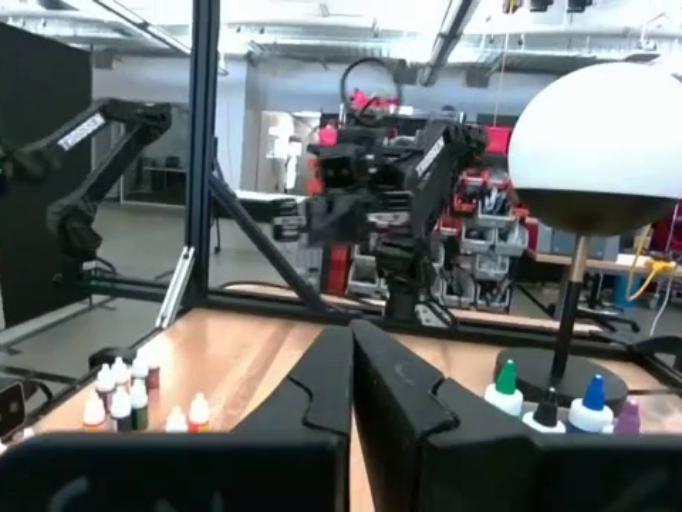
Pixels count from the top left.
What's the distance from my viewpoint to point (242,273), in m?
Its depth is about 3.912 m.

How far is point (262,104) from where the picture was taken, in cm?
Roughly 493.1 cm.

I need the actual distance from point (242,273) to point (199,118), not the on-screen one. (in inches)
About 128.5 in apart.

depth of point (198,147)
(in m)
Estimated at 0.739 m.

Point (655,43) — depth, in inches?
It's about 169.1 in away.

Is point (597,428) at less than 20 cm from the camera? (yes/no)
no

